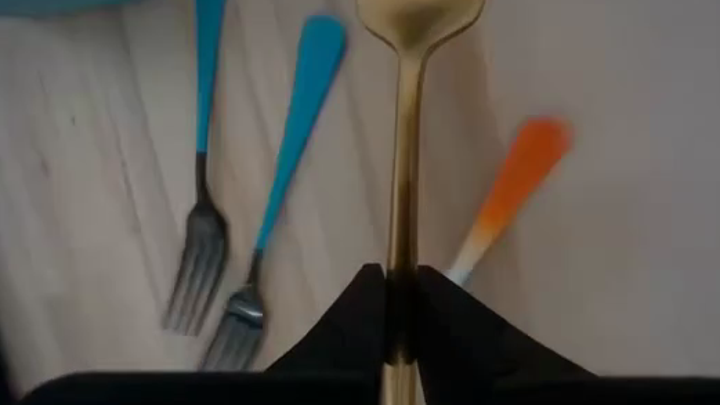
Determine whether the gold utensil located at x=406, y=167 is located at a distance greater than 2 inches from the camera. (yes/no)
yes

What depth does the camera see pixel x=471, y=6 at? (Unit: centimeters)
10 centimeters.

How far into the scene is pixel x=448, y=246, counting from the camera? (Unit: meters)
Estimated at 0.17 meters.

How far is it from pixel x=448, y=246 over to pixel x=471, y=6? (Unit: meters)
roughly 0.10 meters

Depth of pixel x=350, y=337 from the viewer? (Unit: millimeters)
The depth is 68 millimeters.

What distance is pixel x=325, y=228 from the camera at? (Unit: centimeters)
It's roughly 19 centimeters from the lens.

